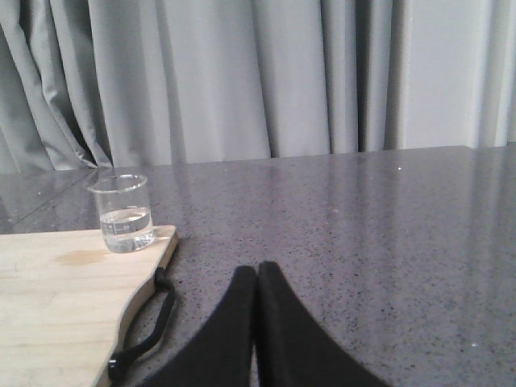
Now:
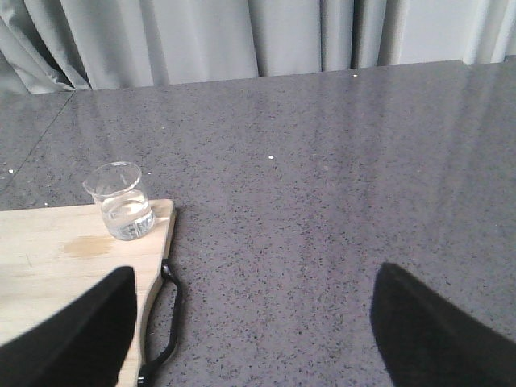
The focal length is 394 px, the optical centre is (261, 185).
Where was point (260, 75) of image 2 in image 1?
[272, 156]
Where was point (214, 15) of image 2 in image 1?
[232, 101]
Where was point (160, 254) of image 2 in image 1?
[155, 262]
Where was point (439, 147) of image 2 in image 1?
[452, 196]
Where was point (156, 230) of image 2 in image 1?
[155, 246]
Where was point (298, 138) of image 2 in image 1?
[308, 192]
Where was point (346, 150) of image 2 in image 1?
[356, 199]
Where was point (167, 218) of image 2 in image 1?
[167, 238]
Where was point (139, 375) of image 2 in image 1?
[112, 357]
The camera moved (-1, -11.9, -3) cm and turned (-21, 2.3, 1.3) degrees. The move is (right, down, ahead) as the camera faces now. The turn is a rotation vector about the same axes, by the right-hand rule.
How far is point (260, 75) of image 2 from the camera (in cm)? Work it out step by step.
Match in image 1: (272, 156)
Lens distortion: small
Corrected for the turn = (272, 156) rotated by (21, -2.3, -1.3) degrees = (254, -1)
Disparity in y = -1 - 75 = -76 px
Pixels from centre = -1 - 185 = -186 px
Depth = (focal length · move down - pixels from centre · move ahead) / disparity = (394 · (-11.9) - (-186) · (-3)) / (-76) = (-4688.6 - 558) / (-76) = -5246.6 / (-76) = 69.0 cm
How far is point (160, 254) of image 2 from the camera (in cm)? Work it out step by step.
Match in image 1: (155, 262)
Lens distortion: small
Corrected for the turn = (155, 262) rotated by (21, -2.3, -1.3) degrees = (138, 119)
Disparity in y = 119 - 254 = -135 px
Pixels from centre = 119 - 185 = -66 px
Depth = (focal length · move down - pixels from centre · move ahead) / disparity = (394 · (-11.9) - (-66) · (-3)) / (-135) = (-4688.6 - 198) / (-135) = -4886.6 / (-135) = 36.2 cm
